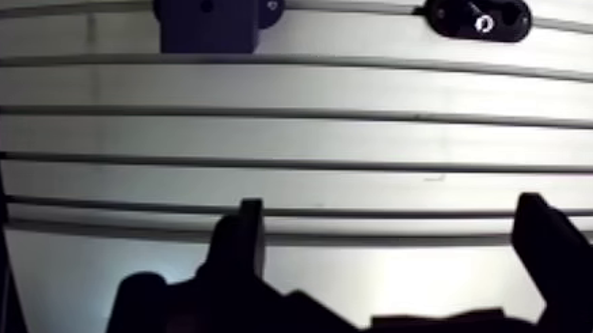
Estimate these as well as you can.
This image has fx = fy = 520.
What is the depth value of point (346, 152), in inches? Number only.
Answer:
19.6
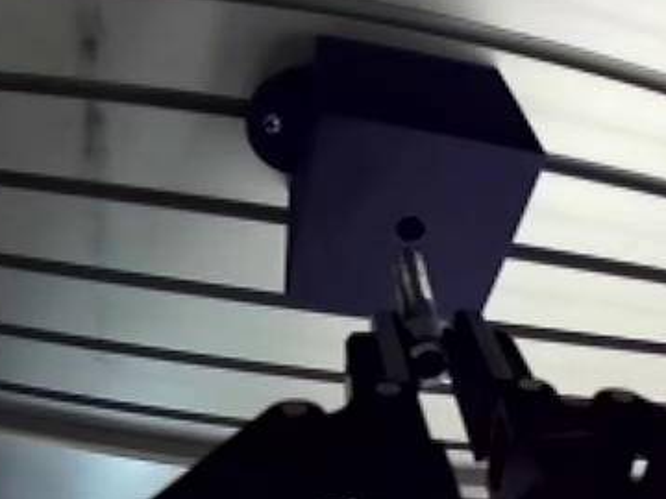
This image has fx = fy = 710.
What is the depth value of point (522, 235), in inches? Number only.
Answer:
12.9
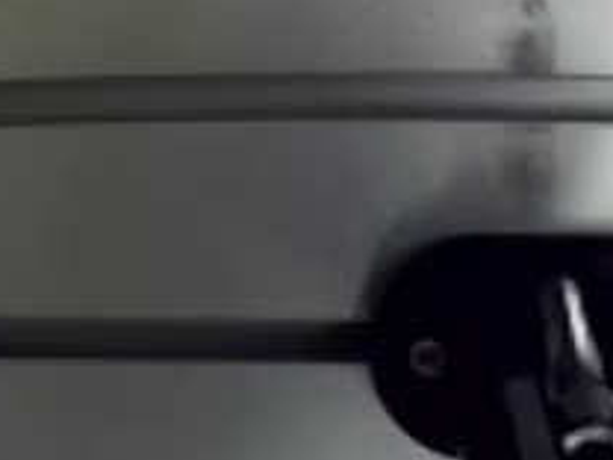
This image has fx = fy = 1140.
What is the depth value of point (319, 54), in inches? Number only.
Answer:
8.6
